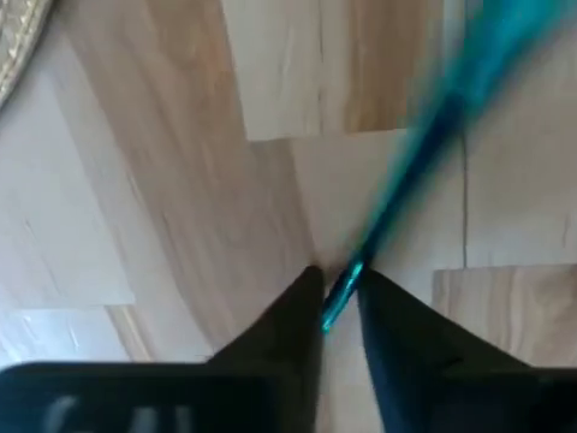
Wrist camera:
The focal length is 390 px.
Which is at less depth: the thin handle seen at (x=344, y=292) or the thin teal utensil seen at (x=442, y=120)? the thin teal utensil
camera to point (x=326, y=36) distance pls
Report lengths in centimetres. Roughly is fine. 8 centimetres
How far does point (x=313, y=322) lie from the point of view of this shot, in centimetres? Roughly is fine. 7 centimetres
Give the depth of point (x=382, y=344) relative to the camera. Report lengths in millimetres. 82 millimetres
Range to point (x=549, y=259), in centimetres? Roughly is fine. 10 centimetres
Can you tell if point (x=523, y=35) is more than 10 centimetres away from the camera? no
